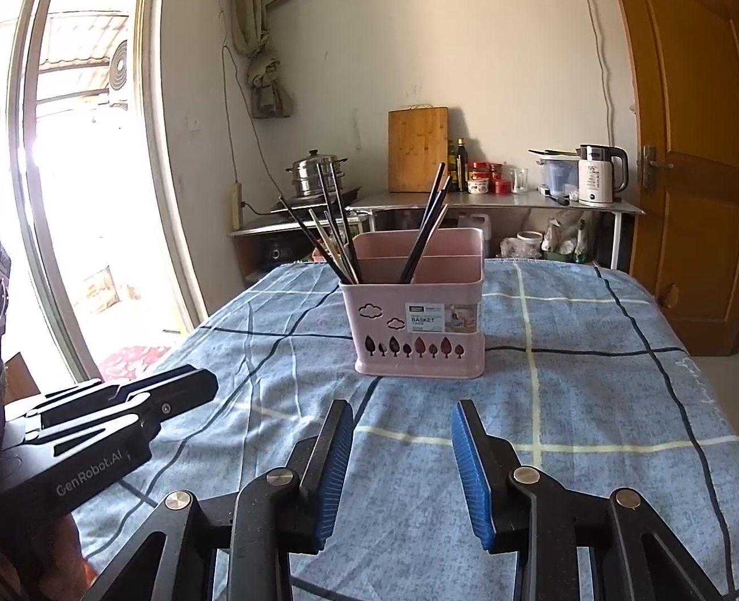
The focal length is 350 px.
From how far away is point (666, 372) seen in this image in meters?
0.276

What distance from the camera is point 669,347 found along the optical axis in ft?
1.018

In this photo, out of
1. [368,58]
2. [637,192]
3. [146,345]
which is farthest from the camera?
[146,345]

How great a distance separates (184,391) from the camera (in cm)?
15.8

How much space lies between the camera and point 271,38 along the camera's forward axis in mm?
1576

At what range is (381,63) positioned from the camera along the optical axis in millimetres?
1514

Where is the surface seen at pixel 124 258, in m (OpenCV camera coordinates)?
(-2.659, -0.492, 3.041)

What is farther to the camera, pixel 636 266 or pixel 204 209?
pixel 204 209

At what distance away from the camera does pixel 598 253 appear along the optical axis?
1.383m

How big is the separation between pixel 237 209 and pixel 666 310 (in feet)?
6.969

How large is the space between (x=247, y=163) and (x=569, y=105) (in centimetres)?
165.3

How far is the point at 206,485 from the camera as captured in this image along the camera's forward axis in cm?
25.9

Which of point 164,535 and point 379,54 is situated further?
point 379,54

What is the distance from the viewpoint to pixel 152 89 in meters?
1.109

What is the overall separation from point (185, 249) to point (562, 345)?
1533mm

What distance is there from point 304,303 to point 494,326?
1.078 feet

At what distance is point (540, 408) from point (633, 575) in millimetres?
279

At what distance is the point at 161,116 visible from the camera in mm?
1161

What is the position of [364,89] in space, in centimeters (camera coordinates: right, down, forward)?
(-4.9, -112.1, 160.3)

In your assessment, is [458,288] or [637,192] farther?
[637,192]

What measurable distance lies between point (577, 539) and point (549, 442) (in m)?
0.227

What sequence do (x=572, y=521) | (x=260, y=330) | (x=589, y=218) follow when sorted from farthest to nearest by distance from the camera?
(x=589, y=218) → (x=260, y=330) → (x=572, y=521)

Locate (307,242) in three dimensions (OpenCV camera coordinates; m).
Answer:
(-0.308, -0.285, 1.673)
